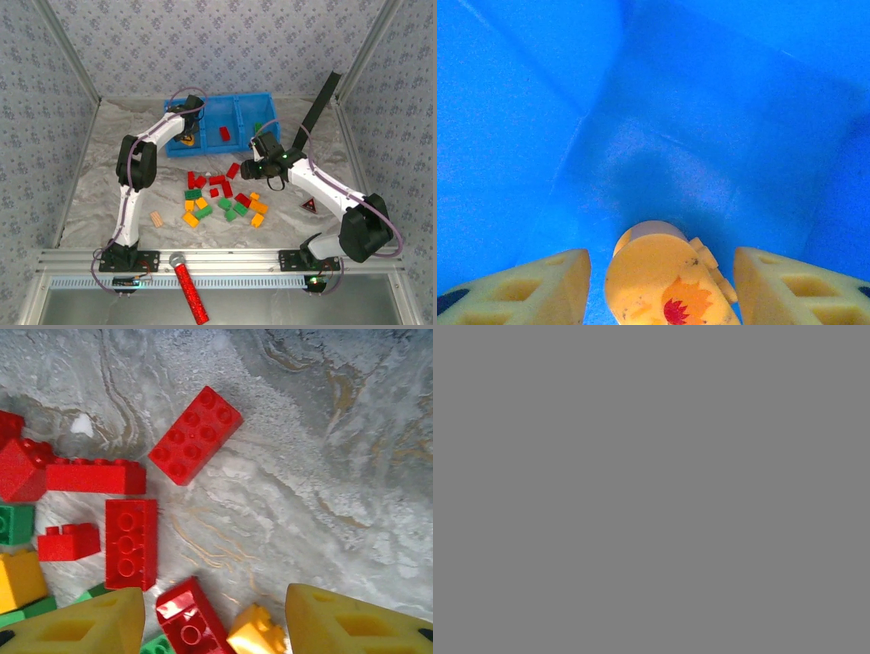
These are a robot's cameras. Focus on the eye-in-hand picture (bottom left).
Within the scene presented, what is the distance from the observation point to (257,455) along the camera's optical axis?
0.670 feet

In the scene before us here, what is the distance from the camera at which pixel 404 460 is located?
7.25 inches

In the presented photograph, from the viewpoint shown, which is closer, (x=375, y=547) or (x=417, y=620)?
(x=417, y=620)

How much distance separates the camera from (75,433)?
0.774 ft

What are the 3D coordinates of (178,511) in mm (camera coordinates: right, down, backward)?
(-28, 14, -217)

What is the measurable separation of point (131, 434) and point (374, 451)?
6.82 inches

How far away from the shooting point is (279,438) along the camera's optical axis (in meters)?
0.20

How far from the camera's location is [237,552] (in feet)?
0.68

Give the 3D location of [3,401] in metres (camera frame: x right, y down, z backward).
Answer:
(-0.189, -0.080, -0.252)

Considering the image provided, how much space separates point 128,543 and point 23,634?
148mm

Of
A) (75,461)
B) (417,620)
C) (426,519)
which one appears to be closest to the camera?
(417,620)

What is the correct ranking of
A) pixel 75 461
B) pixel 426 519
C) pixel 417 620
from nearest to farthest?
pixel 417 620 < pixel 426 519 < pixel 75 461

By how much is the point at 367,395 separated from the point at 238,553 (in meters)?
0.14

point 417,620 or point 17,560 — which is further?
point 17,560

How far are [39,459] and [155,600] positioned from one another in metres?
0.14

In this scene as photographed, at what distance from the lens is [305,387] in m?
0.20

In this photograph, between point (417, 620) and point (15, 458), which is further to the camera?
point (15, 458)

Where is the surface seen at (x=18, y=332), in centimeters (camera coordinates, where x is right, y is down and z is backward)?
(-17.2, -13.9, -24.8)

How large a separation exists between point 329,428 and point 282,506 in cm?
6.1

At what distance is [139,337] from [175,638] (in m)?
0.23

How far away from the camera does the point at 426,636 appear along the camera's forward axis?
0.200 feet

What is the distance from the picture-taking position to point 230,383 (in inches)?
8.19

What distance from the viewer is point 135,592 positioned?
8.5cm
